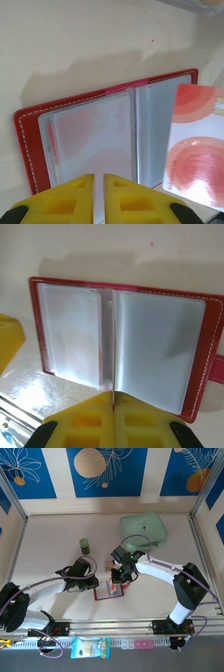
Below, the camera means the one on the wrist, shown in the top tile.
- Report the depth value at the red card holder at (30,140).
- 10.7 cm.
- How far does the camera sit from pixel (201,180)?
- 14.4 cm.
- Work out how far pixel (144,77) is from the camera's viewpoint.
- 15.2 cm.
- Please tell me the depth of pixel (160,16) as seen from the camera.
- 14.7 cm.
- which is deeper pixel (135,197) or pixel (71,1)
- Pixel (71,1).
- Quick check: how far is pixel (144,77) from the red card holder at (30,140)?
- 9.3 cm.
